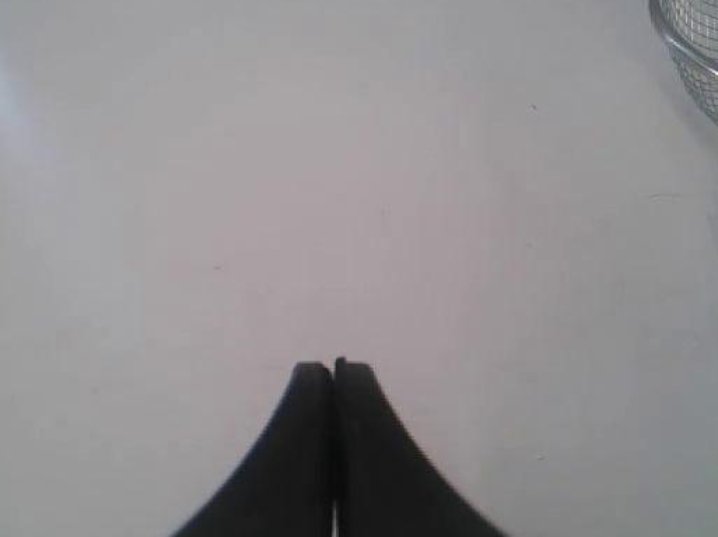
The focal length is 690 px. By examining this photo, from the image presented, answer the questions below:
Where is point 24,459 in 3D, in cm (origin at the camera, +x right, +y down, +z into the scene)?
(-12.7, 7.3, 26.3)

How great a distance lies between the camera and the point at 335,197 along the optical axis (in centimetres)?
35.6

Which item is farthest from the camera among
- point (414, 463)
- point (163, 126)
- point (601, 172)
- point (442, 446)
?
point (163, 126)

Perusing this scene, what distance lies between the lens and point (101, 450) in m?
0.263

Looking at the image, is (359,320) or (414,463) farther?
(359,320)

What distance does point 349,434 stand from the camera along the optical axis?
92 millimetres

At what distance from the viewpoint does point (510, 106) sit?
1.307ft

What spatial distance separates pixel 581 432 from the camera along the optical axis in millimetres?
256

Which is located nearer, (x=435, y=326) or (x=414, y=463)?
(x=414, y=463)

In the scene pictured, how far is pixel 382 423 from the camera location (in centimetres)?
9.7

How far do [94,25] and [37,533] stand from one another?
0.410 meters

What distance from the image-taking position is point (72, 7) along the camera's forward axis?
0.552 m

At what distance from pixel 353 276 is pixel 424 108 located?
139 millimetres

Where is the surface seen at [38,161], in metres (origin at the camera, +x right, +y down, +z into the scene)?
(-0.191, -0.064, 0.401)

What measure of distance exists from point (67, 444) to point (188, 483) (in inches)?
2.10

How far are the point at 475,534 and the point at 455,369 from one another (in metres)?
0.207

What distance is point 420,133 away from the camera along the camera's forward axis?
0.389 meters

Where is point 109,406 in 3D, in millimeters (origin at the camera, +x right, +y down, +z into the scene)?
(-100, 55, 278)

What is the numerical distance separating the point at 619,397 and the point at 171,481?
0.547 ft

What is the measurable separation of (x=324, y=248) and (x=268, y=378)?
0.251ft

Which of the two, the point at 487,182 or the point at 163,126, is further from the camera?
the point at 163,126

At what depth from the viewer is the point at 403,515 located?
0.075 metres

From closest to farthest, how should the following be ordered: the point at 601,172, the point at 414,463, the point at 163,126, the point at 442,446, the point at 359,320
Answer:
the point at 414,463 < the point at 442,446 < the point at 359,320 < the point at 601,172 < the point at 163,126
